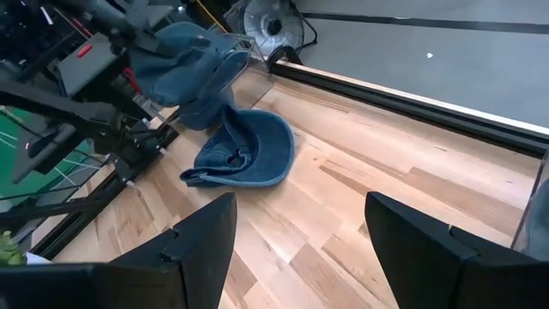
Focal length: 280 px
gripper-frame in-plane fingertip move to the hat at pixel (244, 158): 7.6 centimeters to the left and 12.6 centimeters down
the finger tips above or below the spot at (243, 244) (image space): above
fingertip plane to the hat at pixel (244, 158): 37.7 centimeters
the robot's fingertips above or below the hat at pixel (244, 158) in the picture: below
